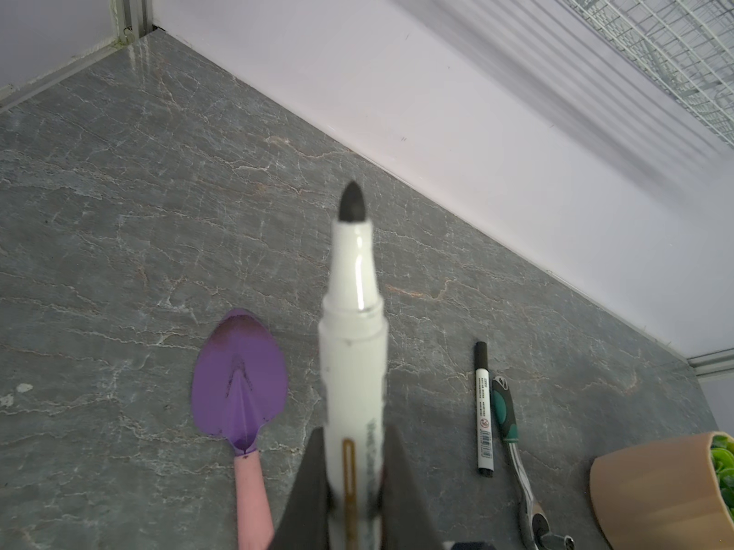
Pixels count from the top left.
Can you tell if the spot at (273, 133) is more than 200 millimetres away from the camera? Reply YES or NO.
YES.

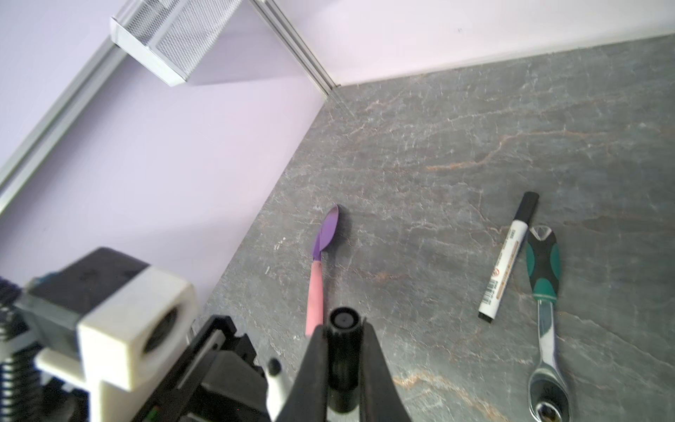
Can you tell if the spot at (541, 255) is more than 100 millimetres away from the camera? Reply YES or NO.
YES.

